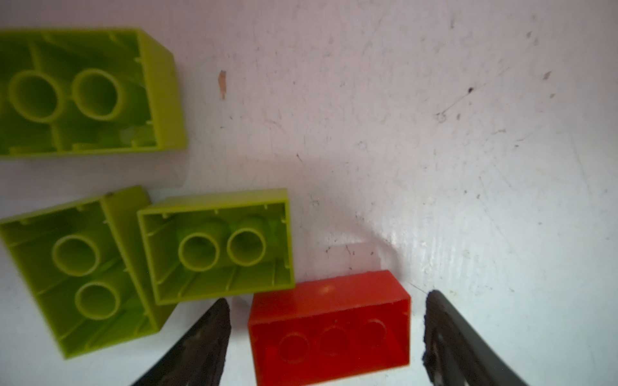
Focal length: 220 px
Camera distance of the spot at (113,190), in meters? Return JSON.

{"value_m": 0.087}

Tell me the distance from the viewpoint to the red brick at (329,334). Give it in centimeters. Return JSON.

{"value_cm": 8.9}

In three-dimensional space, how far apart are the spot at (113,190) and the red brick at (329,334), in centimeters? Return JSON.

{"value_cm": 10.3}

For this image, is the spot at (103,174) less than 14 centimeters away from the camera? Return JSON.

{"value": true}

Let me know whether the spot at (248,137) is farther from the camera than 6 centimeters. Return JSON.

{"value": true}

